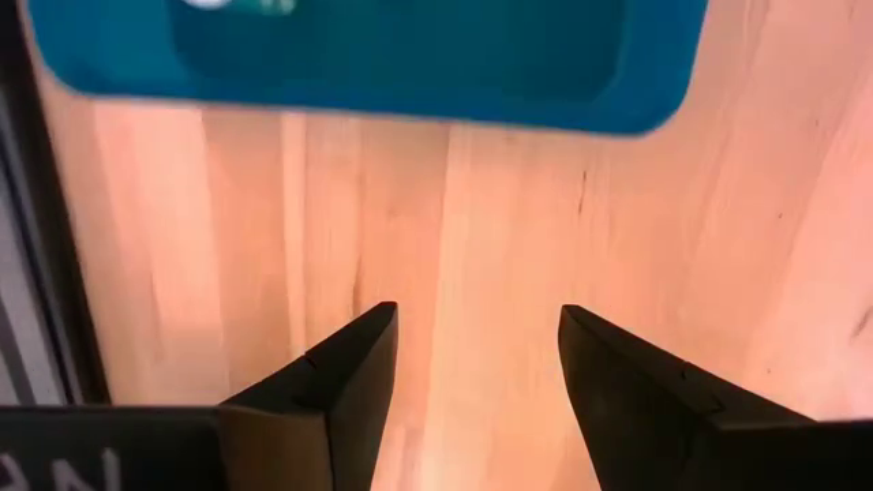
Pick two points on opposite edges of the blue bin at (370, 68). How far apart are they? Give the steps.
Physical size ≈ 25.5 cm
Edges: (49, 68), (690, 68)
Apparent size = 690 - 49 = 641 px
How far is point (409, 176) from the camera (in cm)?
25.0
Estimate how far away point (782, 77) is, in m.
0.210
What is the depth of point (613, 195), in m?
0.239
